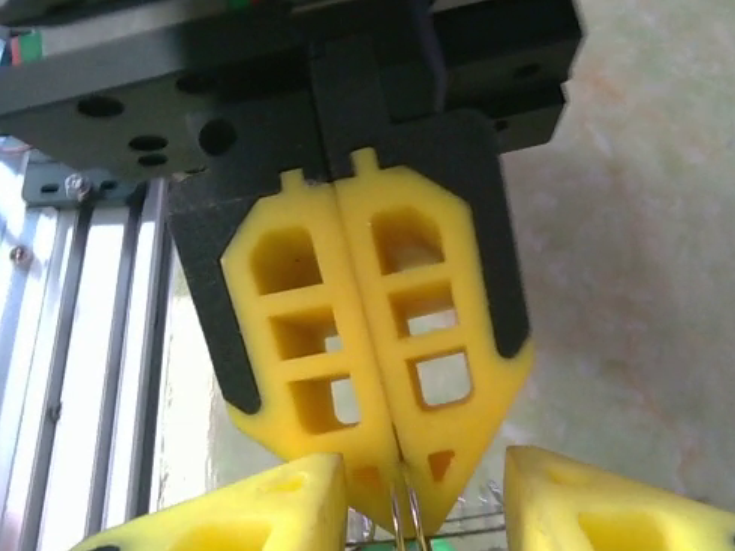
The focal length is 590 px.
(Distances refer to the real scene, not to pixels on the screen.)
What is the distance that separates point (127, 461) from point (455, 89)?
275mm

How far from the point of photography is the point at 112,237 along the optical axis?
0.360 metres

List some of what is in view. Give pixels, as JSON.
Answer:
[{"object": "ring", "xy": [413, 538]}]

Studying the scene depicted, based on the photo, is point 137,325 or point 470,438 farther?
point 137,325

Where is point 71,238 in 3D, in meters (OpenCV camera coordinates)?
(-0.175, -0.022, 0.360)

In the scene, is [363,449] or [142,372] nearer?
[363,449]

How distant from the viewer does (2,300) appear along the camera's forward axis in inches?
13.60

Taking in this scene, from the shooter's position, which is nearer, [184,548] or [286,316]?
[184,548]

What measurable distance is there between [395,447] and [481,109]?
7.4cm

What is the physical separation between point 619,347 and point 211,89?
287mm

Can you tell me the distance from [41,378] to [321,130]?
0.301 metres

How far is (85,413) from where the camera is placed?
1.055 ft

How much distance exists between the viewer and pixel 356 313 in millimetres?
93

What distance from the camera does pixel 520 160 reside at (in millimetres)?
368

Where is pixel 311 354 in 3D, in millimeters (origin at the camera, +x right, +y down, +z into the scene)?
(-9, 13, 100)

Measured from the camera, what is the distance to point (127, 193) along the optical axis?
365 mm

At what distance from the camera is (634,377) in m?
0.312

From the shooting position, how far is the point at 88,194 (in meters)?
0.364
